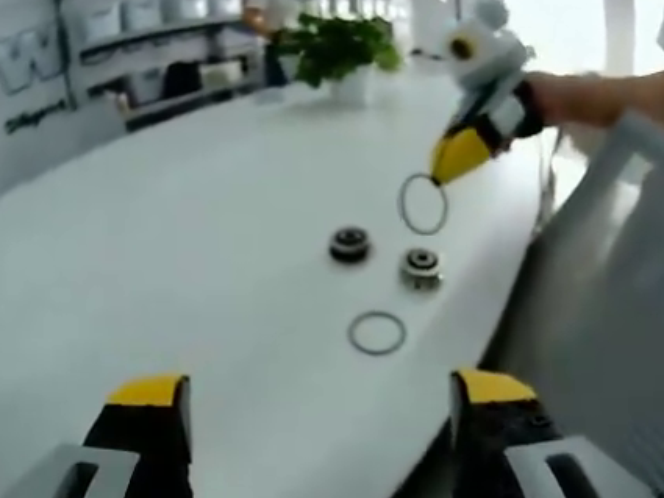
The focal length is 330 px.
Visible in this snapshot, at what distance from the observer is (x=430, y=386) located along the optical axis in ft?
0.710

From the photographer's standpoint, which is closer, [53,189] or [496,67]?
[496,67]

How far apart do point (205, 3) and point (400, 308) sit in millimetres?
2503

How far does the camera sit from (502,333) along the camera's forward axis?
0.887 feet

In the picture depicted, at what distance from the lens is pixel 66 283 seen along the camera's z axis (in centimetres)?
31.8

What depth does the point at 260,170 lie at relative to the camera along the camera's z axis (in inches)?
21.77

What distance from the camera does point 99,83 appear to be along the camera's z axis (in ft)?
6.059

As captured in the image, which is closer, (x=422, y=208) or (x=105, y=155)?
(x=422, y=208)

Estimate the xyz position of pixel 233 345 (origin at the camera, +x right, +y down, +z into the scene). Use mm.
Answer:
(-79, 80, 255)

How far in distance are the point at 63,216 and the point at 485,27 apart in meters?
0.706

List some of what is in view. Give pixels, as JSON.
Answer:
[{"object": "loose ring", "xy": [378, 331]}]

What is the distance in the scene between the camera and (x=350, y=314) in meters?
0.279

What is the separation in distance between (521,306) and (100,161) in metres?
0.981

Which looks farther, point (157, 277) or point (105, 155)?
point (105, 155)

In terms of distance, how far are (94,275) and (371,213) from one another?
1.170ft

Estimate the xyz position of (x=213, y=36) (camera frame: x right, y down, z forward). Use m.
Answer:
(-1.053, -1.899, 2.408)

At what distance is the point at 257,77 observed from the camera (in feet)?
8.470

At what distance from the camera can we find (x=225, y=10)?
1.868m
